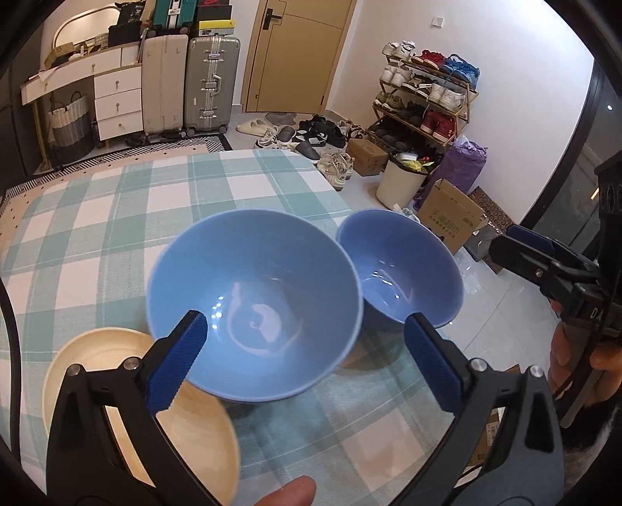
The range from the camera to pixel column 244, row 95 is 7.6 ft.
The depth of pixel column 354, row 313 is 0.7 ft.
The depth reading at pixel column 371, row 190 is 5.8 ft.
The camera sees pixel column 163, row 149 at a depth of 5.3 ft.
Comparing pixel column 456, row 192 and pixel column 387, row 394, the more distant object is pixel column 456, row 192.
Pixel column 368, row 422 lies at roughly 0.8 ft from the camera.
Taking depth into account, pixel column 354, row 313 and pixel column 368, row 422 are 0.5 ft apart.
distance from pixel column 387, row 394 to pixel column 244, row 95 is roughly 9.6 ft
